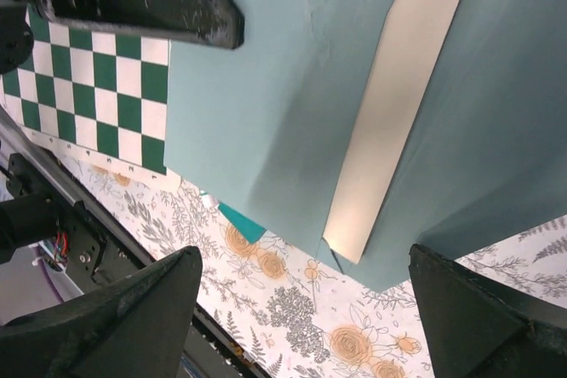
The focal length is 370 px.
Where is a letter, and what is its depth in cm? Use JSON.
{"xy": [385, 128], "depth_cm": 12.9}
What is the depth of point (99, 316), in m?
0.08
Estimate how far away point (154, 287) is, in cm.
10.4
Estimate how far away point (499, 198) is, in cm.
12.2
